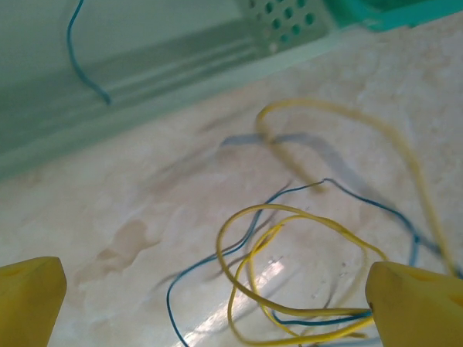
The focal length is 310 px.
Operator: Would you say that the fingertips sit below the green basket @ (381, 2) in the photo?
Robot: yes
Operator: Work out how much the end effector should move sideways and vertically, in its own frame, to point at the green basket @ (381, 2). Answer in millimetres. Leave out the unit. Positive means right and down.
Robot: 199, -88
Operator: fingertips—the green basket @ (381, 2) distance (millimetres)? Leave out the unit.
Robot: 408
